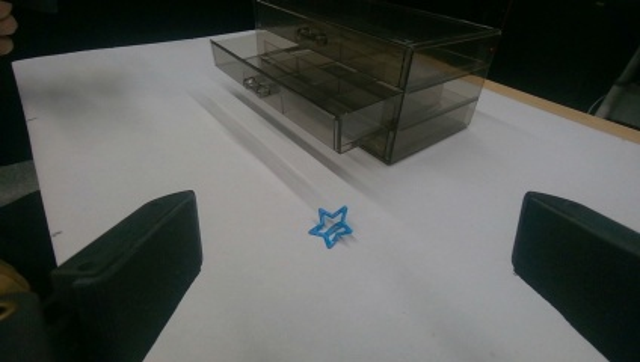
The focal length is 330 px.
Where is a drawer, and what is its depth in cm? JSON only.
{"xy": [329, 97], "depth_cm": 32.8}
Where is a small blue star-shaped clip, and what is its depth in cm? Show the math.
Location: (329, 230)
Edges: (309, 231), (346, 224)
Size in pixels = sqrt((346 - 309)^2 + (231 - 224)^2) = 38 px
Actual size: about 2.6 cm
Depth = focal length * actual size / size in pixels = 330 * 2.6 / 38 = 22.6 cm
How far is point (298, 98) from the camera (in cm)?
26.2
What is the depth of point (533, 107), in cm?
41.7
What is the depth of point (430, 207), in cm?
25.7
